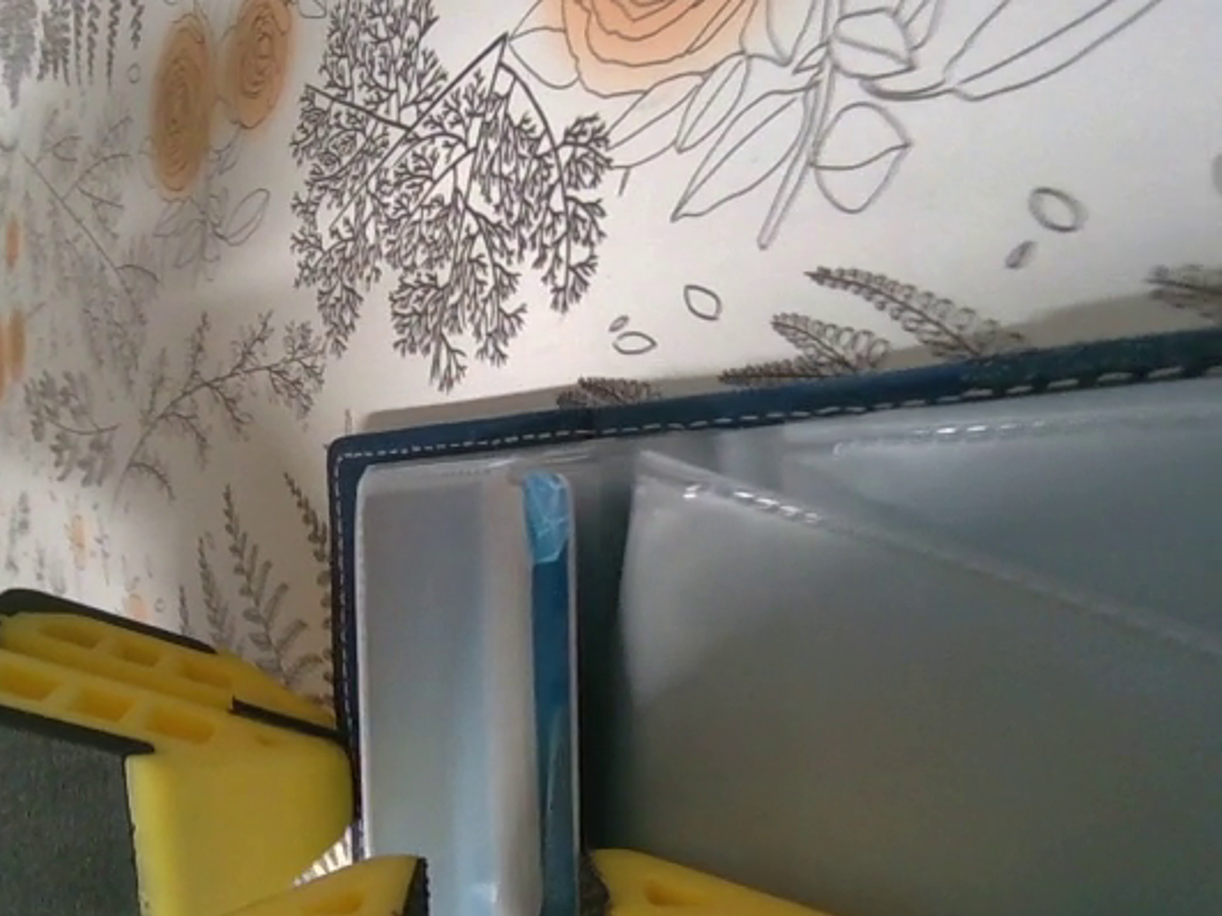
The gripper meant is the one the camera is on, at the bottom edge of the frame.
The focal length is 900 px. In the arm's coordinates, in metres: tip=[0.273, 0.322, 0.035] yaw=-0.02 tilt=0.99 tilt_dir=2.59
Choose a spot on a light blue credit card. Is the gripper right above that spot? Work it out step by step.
Light blue credit card: pixel (551, 737)
Where the gripper would land: (568, 874)
Error right in the image ~ -0.002 m
Error up in the image ~ 0.015 m
Image right, in the arm's axes = (cos(yaw), sin(yaw)) = (cos(-0.02), sin(-0.02)) = (1.000, -0.020)
Image up, in the arm's axes = (-sin(yaw), cos(yaw)) = (0.020, 1.000)
Move = error right * image right + error up * image up = -0.002 * (1.000, -0.020) + 0.015 * (0.020, 1.000) = (-0.002, 0.015) m
New position = tip + move = (0.273, 0.322) + (-0.002, 0.015) = (0.271, 0.337) m
Distance to move = sqrt((-0.002)**2 + 0.015**2) = 0.015 m
Lined up (within 0.02 m)? 0.015 < 0.02, so yes
